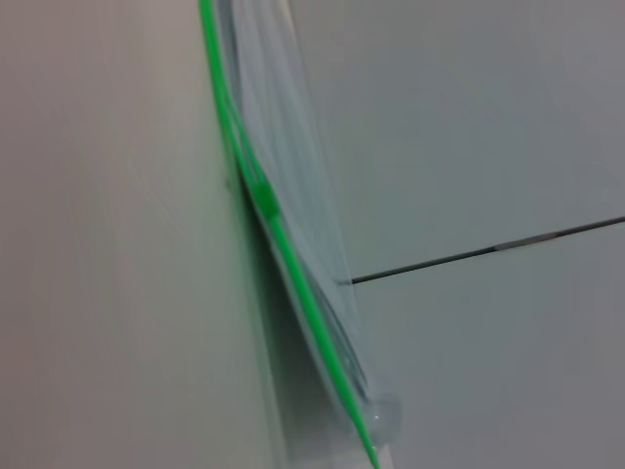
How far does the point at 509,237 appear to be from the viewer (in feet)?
1.458

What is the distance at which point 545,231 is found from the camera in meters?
0.440

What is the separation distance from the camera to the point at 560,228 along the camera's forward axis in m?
0.438
